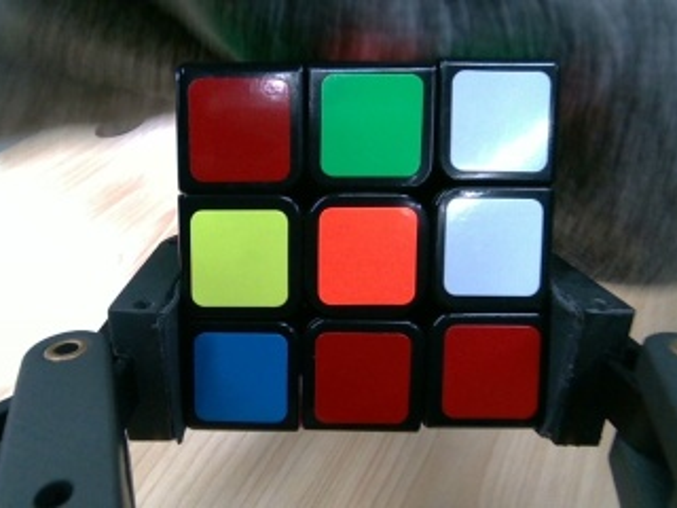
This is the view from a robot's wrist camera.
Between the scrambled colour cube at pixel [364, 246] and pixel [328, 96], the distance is 2.6 cm.
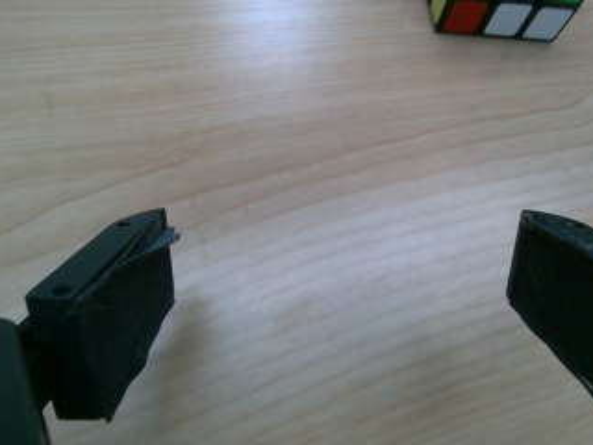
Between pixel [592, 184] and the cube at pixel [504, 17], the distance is 8.0 cm.
